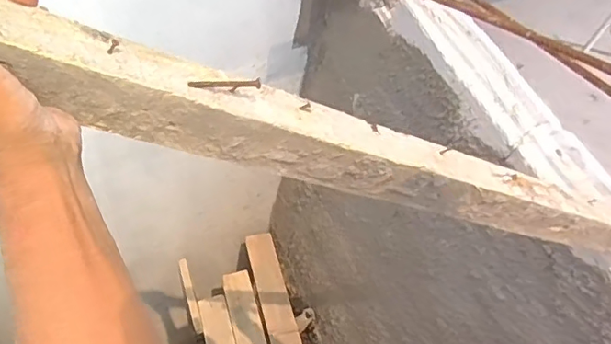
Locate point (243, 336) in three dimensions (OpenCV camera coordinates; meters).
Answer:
(-0.225, 0.583, 1.925)

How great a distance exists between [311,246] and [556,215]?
1341mm

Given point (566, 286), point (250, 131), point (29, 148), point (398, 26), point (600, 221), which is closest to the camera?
point (29, 148)

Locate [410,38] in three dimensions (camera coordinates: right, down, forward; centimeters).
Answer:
(18.4, -24.8, 107.9)

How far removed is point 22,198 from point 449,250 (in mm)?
1002

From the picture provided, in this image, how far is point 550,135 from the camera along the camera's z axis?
0.950 meters

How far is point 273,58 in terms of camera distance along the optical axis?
1373mm

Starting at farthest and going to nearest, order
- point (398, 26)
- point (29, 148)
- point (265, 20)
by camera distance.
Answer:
point (265, 20) → point (398, 26) → point (29, 148)

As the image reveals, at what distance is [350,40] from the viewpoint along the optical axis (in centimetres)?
127.2

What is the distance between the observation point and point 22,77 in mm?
277

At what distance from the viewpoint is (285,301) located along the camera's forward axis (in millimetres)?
2022

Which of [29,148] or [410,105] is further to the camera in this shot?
[410,105]

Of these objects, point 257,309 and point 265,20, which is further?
point 257,309

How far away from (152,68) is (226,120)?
0.060 m

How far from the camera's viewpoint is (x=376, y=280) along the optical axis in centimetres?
153.6

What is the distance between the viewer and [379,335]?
1.619 meters

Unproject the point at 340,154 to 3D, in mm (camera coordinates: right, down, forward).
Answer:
(23, -13, 414)

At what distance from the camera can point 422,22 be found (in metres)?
1.054

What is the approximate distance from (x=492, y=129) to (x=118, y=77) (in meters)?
0.784

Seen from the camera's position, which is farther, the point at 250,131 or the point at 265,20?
the point at 265,20

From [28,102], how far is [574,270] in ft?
2.779

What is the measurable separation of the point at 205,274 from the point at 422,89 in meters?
1.474

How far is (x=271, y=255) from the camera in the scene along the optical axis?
212.8 centimetres
